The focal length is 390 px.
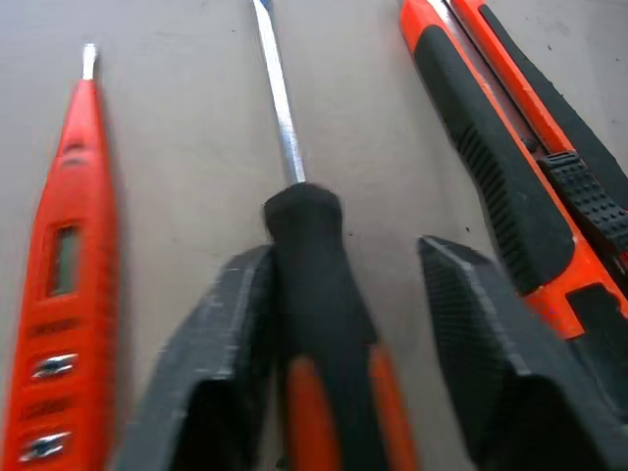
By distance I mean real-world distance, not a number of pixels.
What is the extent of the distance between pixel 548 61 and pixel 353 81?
69mm

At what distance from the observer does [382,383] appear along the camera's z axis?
0.254 ft

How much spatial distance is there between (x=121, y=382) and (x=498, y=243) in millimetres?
98

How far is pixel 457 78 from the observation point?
0.370ft

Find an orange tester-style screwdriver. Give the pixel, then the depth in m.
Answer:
(60, 265), 0.088 m

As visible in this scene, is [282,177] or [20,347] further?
[282,177]

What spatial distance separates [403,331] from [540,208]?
44 millimetres

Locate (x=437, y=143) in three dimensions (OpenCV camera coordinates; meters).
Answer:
(0.038, -0.028, 0.118)

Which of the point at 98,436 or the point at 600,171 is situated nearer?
the point at 98,436

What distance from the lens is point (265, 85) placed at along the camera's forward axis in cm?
12.3

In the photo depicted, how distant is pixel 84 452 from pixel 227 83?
0.10 m

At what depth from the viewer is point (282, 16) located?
13.4cm

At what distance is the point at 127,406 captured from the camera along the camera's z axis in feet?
0.27

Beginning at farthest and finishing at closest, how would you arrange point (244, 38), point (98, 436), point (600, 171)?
1. point (244, 38)
2. point (600, 171)
3. point (98, 436)

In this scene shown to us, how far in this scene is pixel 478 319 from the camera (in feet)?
0.24

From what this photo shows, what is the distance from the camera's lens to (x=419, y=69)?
129 mm

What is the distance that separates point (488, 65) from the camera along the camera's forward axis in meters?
0.13

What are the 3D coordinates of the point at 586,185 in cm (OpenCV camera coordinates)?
(6.9, -1.3, 9.8)
